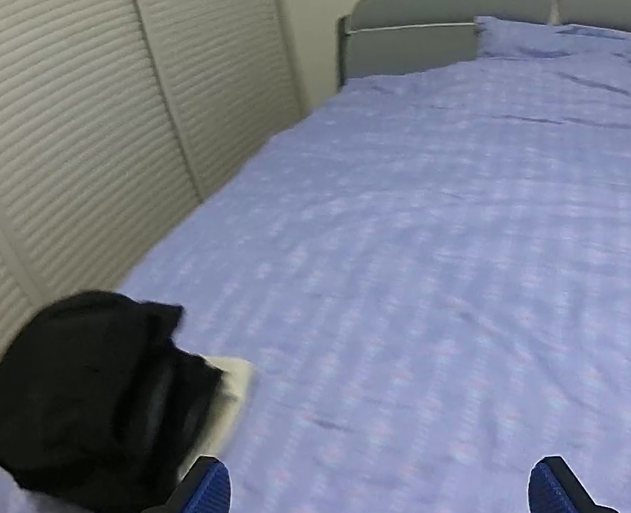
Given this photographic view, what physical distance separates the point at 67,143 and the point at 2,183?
0.260m

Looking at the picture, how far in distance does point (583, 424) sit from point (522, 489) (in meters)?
0.104

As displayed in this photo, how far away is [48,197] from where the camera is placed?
1.216m

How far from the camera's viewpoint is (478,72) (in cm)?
128.0

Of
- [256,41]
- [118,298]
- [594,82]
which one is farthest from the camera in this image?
[256,41]

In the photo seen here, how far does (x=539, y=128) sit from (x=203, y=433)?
1043 millimetres

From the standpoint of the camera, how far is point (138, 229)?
1556mm

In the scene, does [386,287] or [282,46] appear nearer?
[386,287]

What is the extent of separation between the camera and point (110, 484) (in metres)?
0.402

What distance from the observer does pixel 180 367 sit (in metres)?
0.492

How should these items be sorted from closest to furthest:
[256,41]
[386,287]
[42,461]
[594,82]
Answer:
[42,461]
[386,287]
[594,82]
[256,41]

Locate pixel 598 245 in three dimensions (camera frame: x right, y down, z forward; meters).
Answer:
(0.438, -0.033, 0.619)

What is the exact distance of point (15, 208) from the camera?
1.111m

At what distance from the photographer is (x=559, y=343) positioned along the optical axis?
1.616 feet

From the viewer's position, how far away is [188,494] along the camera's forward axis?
92mm

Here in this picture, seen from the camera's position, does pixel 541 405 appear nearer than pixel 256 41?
Yes

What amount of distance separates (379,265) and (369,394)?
0.238 meters

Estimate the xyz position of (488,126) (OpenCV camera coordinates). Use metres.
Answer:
(0.435, -0.353, 1.099)

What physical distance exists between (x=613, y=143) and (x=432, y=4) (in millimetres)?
1006

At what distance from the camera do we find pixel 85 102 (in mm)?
1286

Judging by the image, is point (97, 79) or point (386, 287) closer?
point (386, 287)

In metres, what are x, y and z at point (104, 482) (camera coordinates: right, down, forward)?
(-0.233, 0.224, 0.403)

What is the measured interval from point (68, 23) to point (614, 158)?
1562 mm
